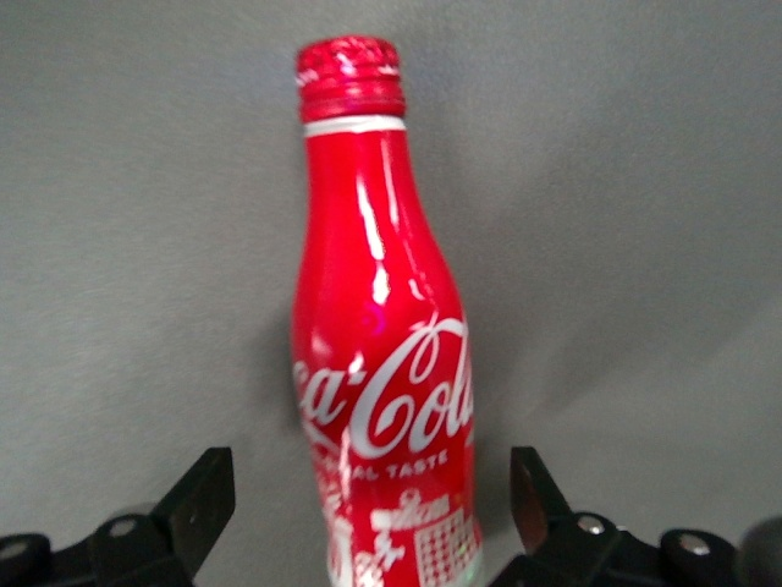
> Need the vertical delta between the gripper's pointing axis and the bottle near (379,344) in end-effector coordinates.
Up by 1.8 inches
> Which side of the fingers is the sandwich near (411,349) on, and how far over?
Not visible
